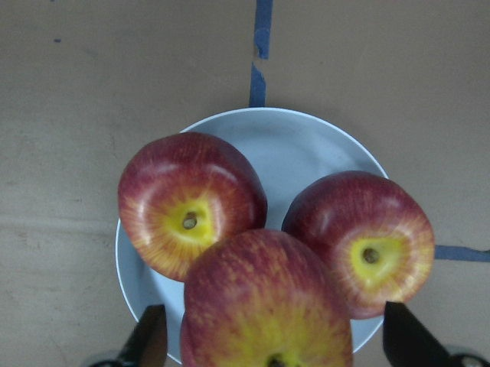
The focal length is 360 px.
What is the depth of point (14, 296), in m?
0.249
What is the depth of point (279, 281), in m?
0.120
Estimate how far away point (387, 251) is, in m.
0.173
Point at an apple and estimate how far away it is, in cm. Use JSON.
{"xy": [267, 306], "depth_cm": 11.7}
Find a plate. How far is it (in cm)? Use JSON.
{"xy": [306, 145], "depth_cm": 22.1}
